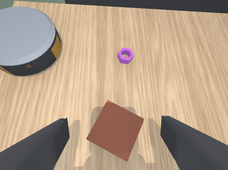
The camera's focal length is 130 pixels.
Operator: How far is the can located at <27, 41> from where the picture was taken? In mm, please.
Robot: The can located at <27, 41> sits about 142 millimetres away.
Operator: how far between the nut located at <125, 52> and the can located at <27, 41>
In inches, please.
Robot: Just about 4.7 inches.
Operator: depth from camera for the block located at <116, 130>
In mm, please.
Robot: I'd estimate 114 millimetres.
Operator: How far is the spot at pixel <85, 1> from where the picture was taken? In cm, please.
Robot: That's 53.2 centimetres.
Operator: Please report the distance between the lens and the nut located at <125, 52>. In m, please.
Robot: Somewhere near 0.185 metres.
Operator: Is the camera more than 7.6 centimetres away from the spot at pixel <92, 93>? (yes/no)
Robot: yes
